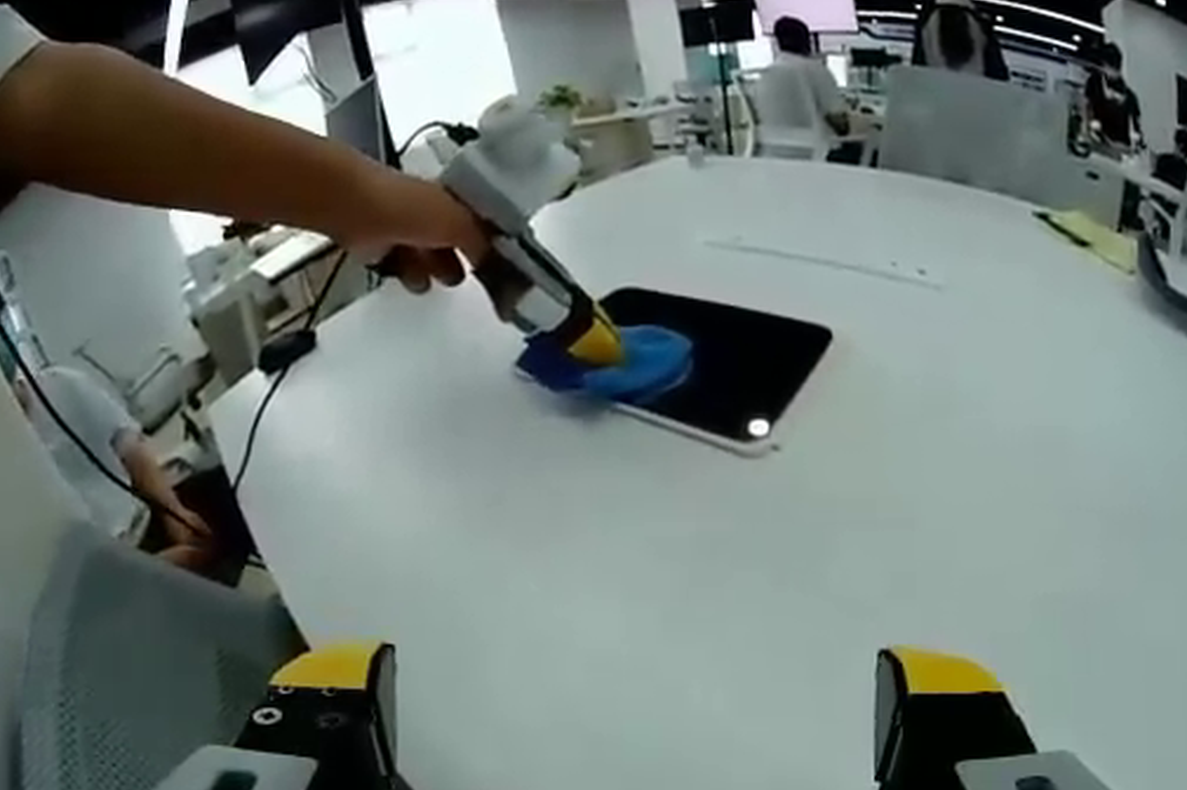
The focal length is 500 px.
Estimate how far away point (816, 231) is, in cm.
56.1
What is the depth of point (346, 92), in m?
0.747
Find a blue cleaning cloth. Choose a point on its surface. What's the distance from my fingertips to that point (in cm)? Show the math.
Where the fingertips would meet: pixel (648, 631), depth ~ 12.8 cm
Blue cleaning cloth: pixel (659, 353), depth ~ 35.2 cm
Ahead = object depth - fingertip depth = 35.2 - 12.8 = 22.4 cm
Right of the fingertips ~ 2.6 cm
Down from the fingertips ~ -10.9 cm
Distance = sqrt(ahead**2 + right**2 + down**2) = sqrt(22.4**2 + 2.6**2 + (-10.9)**2) = 25.0 cm
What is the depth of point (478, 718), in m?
0.192
